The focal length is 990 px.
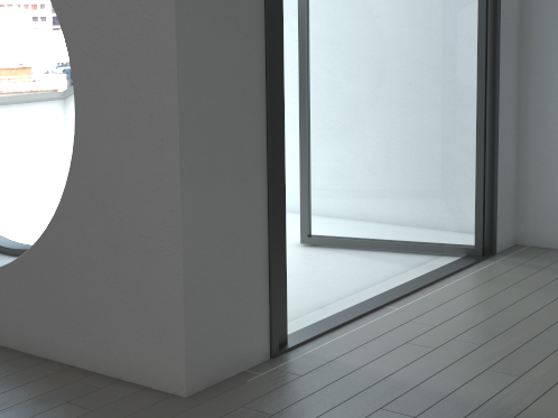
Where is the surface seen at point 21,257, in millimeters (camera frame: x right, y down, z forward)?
(-1040, 196, 3955)

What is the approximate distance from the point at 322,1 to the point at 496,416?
961 inches

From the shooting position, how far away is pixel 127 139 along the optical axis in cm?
352

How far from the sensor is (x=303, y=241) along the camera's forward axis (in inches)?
235

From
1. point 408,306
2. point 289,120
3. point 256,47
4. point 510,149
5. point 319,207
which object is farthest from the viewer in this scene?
point 319,207

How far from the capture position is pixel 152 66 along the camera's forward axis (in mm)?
3398

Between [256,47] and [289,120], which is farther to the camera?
[289,120]

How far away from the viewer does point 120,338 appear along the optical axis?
3.70 m

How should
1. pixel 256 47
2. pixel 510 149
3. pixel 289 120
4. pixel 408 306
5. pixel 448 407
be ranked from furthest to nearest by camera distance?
pixel 289 120 → pixel 510 149 → pixel 408 306 → pixel 256 47 → pixel 448 407

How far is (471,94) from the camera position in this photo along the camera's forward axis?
88.4 feet

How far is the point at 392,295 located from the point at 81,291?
1.68 metres

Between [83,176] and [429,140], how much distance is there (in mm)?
23985

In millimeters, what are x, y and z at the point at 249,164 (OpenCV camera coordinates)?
(-113, -169, 3738)

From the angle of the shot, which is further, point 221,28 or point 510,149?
point 510,149

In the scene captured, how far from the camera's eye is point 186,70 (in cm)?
339

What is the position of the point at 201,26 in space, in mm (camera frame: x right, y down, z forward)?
(-271, -636, 3429)

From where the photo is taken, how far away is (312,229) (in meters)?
27.0

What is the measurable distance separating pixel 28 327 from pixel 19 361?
0.15m

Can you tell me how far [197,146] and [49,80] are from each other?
2965cm

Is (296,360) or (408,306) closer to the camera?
(296,360)

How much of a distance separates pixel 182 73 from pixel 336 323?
4.98ft

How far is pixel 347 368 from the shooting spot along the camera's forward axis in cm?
386

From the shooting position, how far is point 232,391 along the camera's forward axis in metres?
3.61
